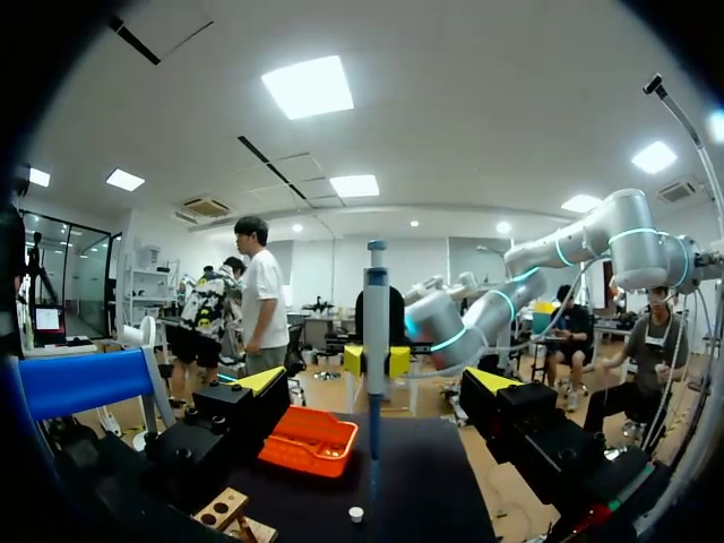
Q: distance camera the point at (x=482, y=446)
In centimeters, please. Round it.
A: Around 137 cm.
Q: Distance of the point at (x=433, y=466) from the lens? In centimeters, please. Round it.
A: Around 39 cm.
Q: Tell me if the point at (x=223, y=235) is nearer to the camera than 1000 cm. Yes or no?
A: Yes.
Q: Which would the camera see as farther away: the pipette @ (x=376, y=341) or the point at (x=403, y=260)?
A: The point at (x=403, y=260).
